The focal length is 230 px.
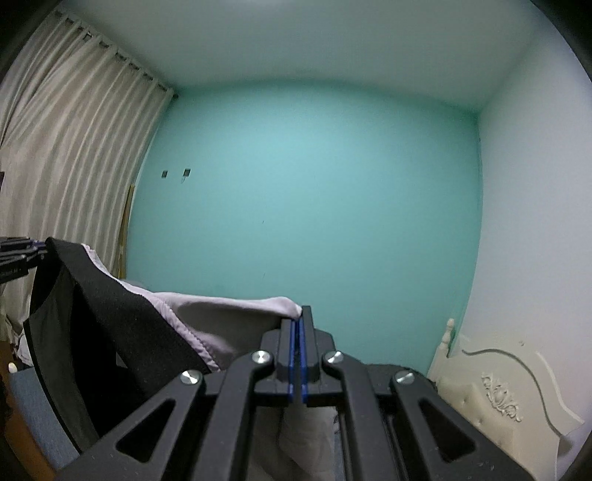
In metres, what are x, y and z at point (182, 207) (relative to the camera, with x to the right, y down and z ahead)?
(-0.895, -0.363, 1.643)

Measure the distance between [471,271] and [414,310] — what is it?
49.6 cm

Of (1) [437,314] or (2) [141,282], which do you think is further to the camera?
(2) [141,282]

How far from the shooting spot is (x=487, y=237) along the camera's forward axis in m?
1.054

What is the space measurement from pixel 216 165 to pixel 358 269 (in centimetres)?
129.1

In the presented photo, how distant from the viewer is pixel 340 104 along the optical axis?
56.25 inches

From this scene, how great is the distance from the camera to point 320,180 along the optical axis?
143.9cm

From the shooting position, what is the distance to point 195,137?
1670 millimetres

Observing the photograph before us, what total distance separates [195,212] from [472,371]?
6.835ft

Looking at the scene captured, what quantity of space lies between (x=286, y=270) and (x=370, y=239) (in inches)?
22.41

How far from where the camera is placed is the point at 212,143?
1.627 meters

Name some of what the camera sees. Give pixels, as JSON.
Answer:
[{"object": "cream headboard", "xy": [507, 392]}, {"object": "striped curtain", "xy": [74, 140]}, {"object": "white wall", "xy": [536, 222]}]

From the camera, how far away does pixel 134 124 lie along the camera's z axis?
140.8 centimetres

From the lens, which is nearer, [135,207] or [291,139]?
[291,139]

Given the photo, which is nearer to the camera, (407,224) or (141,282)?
(407,224)

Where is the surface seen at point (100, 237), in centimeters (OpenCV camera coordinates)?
(-164.4, -12.9, 140.2)

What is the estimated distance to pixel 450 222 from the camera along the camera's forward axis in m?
1.233

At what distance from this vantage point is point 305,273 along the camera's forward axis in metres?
1.434
